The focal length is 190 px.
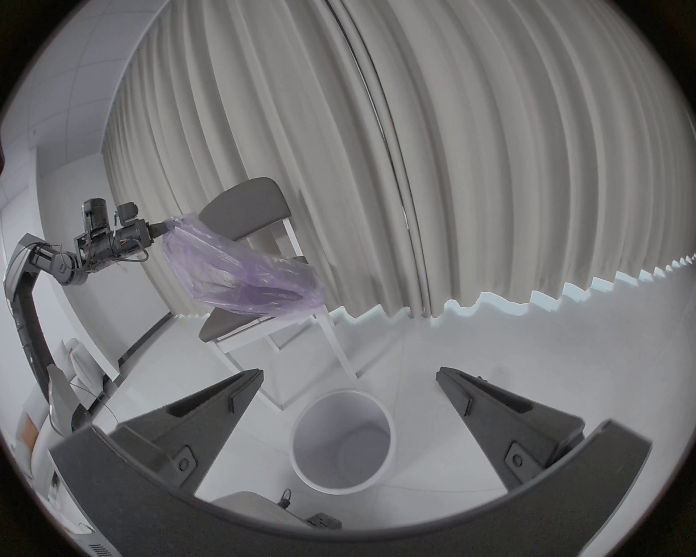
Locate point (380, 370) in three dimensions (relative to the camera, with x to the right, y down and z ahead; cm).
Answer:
(12.7, 35.6, 68.0)

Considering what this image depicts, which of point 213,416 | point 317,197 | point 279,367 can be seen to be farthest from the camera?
point 279,367

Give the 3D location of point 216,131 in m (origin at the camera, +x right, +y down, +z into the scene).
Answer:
(-0.661, -0.739, 0.665)

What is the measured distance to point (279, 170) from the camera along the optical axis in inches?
29.97

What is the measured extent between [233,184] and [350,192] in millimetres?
624

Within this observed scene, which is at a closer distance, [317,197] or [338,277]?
[317,197]

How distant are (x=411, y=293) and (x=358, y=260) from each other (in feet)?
0.934

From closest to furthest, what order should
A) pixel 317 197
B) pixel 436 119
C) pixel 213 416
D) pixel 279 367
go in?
1. pixel 213 416
2. pixel 436 119
3. pixel 317 197
4. pixel 279 367

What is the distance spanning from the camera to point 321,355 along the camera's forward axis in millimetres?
844

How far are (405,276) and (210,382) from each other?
121.6cm

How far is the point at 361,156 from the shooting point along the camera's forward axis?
2.029 feet

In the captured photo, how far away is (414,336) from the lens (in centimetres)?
77.0

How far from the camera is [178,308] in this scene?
72.73 inches

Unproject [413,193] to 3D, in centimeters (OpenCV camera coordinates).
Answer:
(21.5, -28.4, 57.0)

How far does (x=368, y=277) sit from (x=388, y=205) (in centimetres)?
38.1

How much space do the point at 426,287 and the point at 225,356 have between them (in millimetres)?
765

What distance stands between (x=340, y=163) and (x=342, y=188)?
9.4cm

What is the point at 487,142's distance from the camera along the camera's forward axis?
17.59 inches

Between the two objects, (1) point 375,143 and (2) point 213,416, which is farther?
(1) point 375,143

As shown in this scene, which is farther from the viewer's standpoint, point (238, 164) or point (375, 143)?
point (238, 164)

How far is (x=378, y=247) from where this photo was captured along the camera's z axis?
2.458ft

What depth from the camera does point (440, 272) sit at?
69.8 centimetres

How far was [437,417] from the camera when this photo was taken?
45.0 cm
